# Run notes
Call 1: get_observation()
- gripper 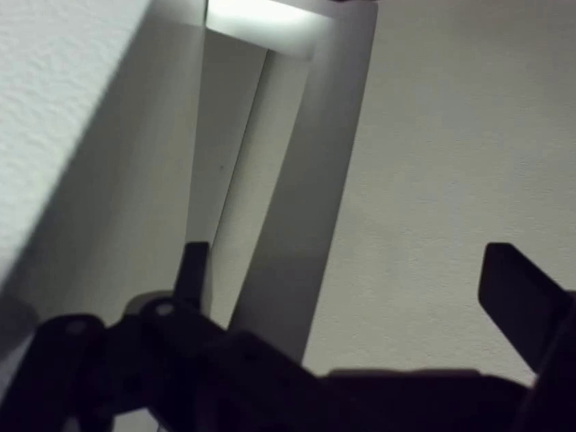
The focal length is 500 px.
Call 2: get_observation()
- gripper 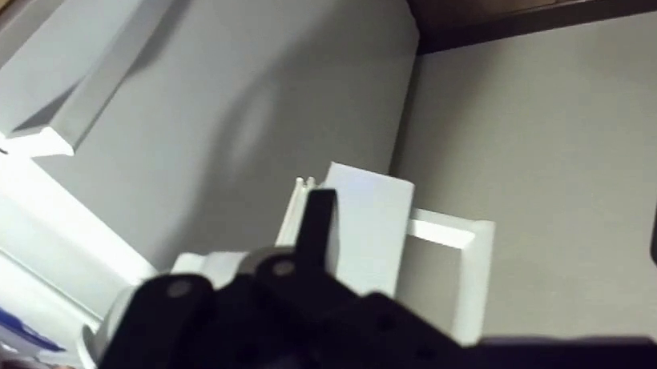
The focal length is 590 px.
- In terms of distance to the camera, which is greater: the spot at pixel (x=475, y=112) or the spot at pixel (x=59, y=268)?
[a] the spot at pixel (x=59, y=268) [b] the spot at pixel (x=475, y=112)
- b
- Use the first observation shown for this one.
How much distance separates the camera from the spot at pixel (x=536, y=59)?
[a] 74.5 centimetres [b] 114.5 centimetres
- b
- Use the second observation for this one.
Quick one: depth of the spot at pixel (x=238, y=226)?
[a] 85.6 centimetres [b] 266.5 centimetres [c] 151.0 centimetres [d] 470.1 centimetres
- a
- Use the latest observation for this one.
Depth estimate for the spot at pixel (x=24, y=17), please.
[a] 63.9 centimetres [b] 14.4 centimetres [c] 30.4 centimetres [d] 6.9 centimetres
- a
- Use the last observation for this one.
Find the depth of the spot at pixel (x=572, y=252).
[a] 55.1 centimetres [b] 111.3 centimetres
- b
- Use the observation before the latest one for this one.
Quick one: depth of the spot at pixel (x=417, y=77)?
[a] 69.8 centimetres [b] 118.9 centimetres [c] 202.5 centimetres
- b
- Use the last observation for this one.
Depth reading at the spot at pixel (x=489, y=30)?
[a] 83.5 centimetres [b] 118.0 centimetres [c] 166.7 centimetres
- c
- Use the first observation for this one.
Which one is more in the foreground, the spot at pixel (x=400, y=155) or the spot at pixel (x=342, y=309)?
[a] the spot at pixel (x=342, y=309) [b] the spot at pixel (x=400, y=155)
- a
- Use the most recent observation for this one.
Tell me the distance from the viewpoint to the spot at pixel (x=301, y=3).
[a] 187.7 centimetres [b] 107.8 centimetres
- b
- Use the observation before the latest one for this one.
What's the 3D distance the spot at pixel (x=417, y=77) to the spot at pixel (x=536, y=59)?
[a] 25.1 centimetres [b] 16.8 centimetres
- a
